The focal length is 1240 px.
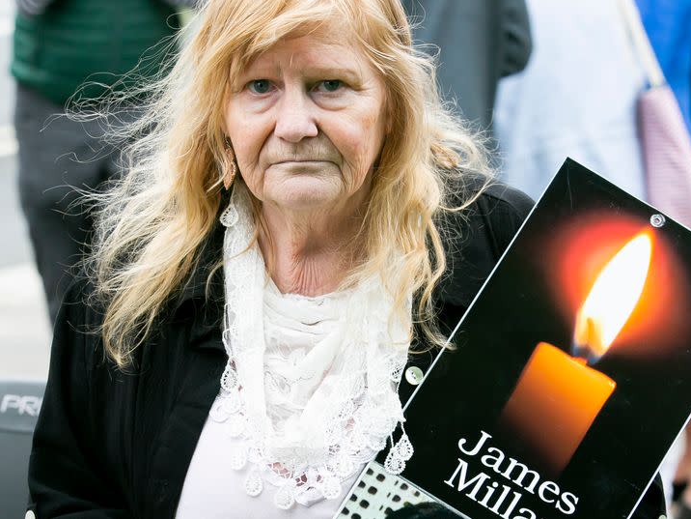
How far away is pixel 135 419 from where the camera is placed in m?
2.15

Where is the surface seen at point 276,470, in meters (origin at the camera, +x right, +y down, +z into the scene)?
(-0.11, 0.34, 2.03)

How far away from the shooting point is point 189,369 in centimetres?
214

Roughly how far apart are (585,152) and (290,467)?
1.56 metres

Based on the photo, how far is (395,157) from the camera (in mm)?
2138

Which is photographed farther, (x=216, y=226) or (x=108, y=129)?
(x=108, y=129)

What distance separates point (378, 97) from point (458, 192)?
0.30m

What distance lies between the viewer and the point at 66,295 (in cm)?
223

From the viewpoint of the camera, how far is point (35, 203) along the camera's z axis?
11.4 ft

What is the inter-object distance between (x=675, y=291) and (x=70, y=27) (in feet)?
6.66

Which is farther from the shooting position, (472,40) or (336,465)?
(472,40)

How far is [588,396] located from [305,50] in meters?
0.69

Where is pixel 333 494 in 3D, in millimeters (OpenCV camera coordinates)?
(-19, 375, 1989)

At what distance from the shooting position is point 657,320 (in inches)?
75.0

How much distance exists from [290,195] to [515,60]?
4.50 ft

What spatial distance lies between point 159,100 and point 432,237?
61 cm

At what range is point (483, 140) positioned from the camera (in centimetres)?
263

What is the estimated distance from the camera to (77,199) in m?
3.32

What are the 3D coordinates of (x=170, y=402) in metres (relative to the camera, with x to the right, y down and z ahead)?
(-0.30, 0.25, 2.13)

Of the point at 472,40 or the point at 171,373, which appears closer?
the point at 171,373

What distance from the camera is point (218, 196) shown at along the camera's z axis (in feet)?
7.33
